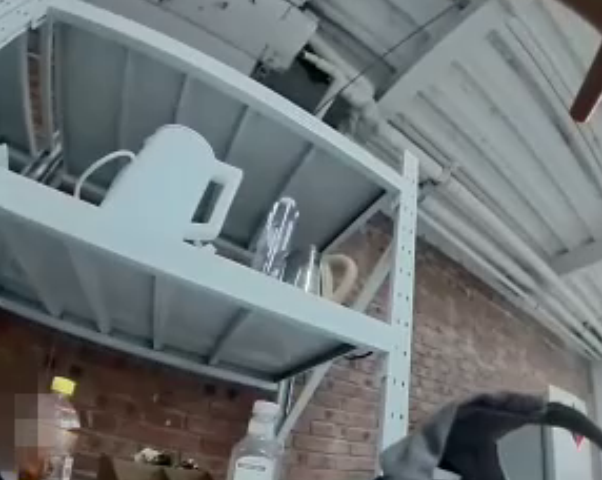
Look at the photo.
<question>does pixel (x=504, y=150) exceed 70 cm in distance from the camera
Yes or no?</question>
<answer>yes</answer>
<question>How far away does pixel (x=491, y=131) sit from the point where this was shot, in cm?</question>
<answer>about 166.0 cm</answer>
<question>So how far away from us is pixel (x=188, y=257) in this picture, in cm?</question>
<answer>about 46.6 cm</answer>
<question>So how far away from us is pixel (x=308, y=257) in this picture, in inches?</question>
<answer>about 29.3 in</answer>
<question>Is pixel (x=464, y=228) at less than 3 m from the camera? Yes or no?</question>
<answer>yes</answer>
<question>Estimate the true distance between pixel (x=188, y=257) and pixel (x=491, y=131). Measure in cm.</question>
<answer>about 184.0 cm</answer>
